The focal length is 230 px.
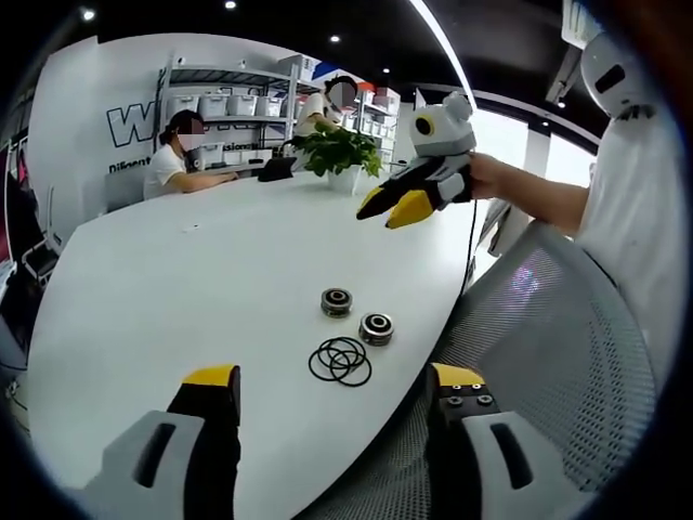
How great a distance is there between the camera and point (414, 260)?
1.494 ft

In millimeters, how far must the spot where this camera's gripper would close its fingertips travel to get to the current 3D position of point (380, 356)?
140

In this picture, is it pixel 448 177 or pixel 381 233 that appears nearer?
pixel 448 177

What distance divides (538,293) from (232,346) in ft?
1.164

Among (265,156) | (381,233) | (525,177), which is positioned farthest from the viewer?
(265,156)

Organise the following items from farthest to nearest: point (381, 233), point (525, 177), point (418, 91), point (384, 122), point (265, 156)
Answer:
point (384, 122), point (265, 156), point (418, 91), point (381, 233), point (525, 177)

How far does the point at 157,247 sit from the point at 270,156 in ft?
8.474

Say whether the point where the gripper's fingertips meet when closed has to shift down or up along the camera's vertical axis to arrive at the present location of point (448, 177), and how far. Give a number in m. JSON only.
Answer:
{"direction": "up", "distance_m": 0.147}

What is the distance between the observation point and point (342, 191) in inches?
37.51

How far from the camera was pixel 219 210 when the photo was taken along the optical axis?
633 mm

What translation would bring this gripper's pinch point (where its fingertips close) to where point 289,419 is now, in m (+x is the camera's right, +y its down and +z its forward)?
(-0.051, 0.081, 0.051)

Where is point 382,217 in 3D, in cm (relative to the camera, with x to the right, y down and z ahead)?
(12.4, -14.2, 68.7)

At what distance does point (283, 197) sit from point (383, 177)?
103.3cm

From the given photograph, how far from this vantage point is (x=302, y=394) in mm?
191

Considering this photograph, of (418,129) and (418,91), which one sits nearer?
(418,129)

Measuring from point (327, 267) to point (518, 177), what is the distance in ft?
1.121

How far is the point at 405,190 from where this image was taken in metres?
0.250

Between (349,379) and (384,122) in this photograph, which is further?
(384,122)

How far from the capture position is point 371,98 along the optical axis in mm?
3319

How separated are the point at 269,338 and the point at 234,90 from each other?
3154mm

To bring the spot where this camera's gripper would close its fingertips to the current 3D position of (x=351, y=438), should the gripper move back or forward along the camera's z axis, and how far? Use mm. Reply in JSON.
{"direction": "forward", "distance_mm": 41}

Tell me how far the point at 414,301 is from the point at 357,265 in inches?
4.92

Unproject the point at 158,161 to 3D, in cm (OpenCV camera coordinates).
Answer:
(-93.9, -51.9, 80.3)

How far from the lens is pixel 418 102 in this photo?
1689 millimetres

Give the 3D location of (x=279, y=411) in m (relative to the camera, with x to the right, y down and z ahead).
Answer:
(-0.057, 0.135, 0.173)

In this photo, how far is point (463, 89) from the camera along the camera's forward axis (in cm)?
321.2

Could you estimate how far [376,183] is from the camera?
1227 millimetres
